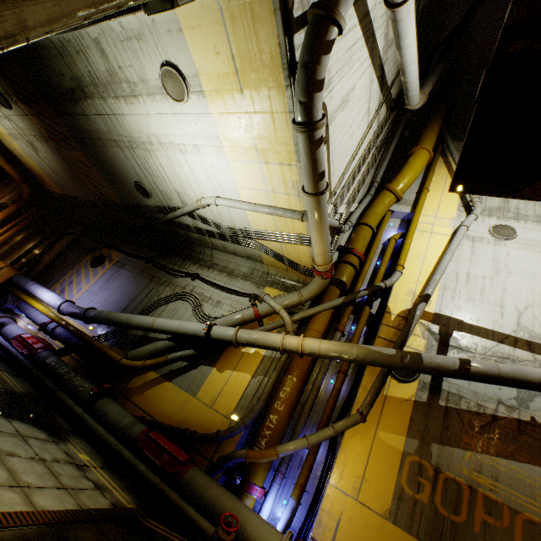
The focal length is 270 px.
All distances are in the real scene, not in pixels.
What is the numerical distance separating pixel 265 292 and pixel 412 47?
814cm

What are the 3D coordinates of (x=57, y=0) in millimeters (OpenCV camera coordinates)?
(-1598, -2022, 2025)

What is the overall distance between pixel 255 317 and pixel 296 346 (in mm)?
1970

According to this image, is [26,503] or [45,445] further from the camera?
[45,445]

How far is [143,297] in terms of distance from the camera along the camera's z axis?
1147cm

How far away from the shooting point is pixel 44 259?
15.0 m

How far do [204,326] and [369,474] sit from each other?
5718 millimetres

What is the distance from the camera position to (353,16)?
652cm

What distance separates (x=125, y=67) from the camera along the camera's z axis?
674 centimetres

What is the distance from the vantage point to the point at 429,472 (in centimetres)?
611

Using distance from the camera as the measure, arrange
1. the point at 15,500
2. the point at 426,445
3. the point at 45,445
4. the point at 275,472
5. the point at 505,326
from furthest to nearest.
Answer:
the point at 505,326 → the point at 275,472 → the point at 426,445 → the point at 45,445 → the point at 15,500

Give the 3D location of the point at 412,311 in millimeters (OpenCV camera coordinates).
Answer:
(4498, 1302, 8594)

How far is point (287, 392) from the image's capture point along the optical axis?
7.58 m

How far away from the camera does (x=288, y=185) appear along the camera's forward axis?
7.05 m

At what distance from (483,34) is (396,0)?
87.9ft

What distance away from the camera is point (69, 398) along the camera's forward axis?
7.39 meters

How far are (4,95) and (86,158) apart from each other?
3.62 metres

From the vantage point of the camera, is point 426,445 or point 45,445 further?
point 426,445

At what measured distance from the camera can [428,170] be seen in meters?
12.3

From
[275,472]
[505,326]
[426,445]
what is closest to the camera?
[426,445]

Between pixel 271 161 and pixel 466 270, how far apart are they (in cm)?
749

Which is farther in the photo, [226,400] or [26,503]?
[226,400]

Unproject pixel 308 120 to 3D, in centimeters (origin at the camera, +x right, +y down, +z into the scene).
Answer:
(70, -274, 494)
